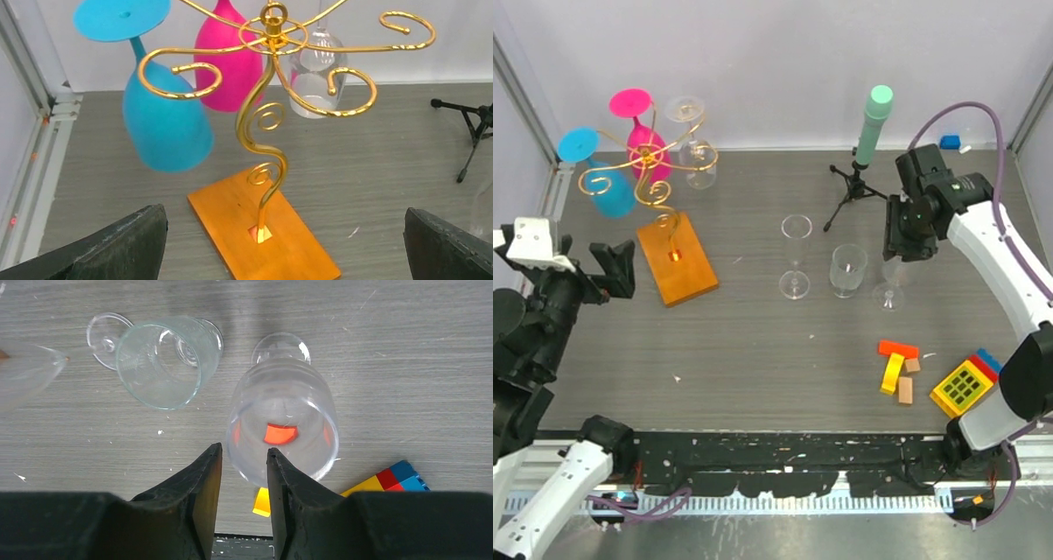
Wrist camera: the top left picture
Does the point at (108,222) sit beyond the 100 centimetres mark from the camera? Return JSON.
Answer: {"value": false}
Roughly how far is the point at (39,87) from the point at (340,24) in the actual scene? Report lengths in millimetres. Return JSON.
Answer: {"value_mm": 545}
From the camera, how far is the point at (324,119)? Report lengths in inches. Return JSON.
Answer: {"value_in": 28.7}
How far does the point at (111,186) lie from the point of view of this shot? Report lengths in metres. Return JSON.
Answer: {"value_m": 0.628}
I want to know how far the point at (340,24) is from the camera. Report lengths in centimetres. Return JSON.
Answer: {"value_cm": 73.1}
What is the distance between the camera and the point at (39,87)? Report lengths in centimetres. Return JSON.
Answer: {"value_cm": 76.5}
